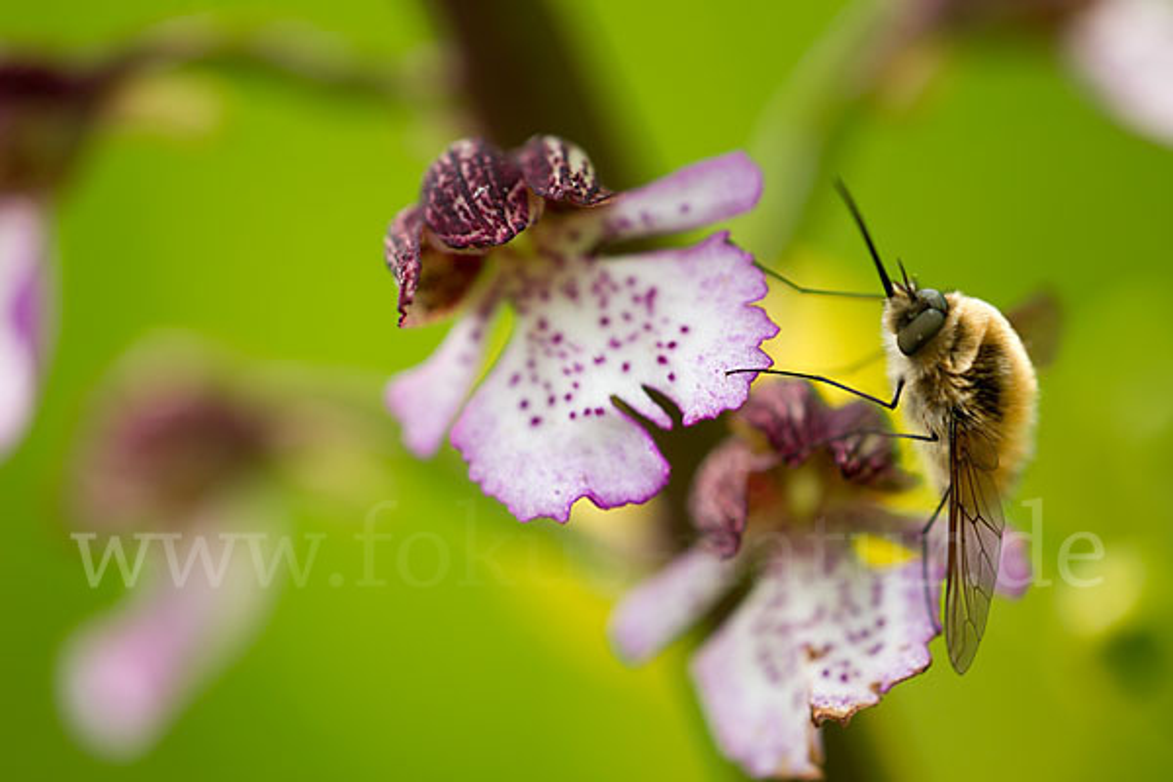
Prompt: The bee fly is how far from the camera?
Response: 4.1 inches.

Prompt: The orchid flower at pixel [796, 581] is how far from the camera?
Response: 4.2 inches.

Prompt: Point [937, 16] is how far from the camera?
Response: 5.5 inches.

